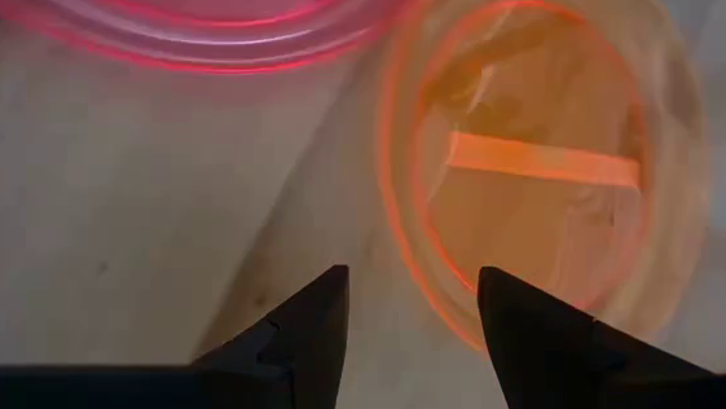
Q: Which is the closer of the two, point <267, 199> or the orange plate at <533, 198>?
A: point <267, 199>
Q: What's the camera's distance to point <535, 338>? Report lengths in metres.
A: 0.073 metres
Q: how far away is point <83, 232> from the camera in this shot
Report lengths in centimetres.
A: 10.0 centimetres
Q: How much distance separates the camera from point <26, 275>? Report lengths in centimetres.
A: 9.6 centimetres
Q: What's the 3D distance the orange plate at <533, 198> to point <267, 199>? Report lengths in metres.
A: 0.098 metres
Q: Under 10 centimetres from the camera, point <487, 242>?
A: no
